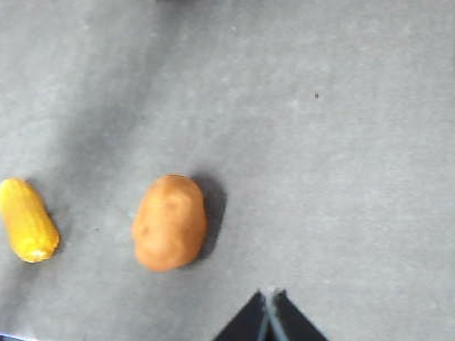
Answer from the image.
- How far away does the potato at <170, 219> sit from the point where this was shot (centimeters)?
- About 43.9 centimeters from the camera.
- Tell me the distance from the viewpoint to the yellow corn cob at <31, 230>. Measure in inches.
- 21.6 inches or so.
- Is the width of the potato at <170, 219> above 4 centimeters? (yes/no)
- Yes.
